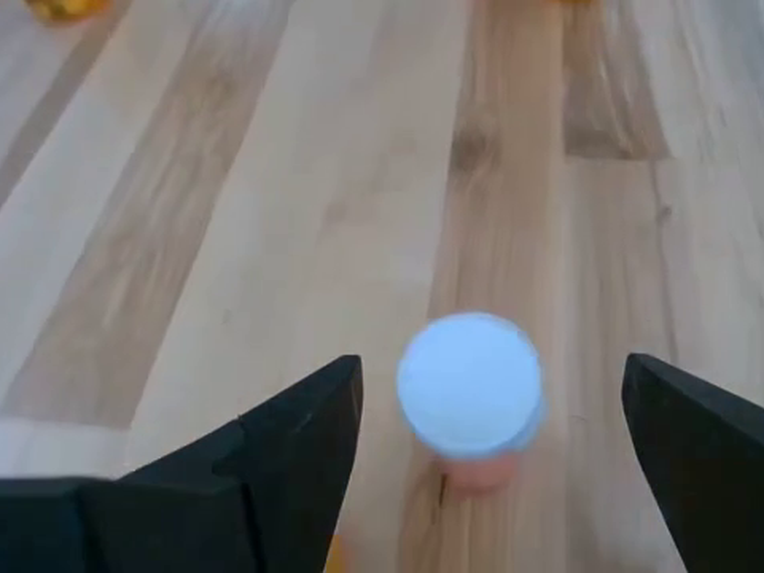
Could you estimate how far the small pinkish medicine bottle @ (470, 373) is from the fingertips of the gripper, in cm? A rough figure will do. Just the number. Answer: 2
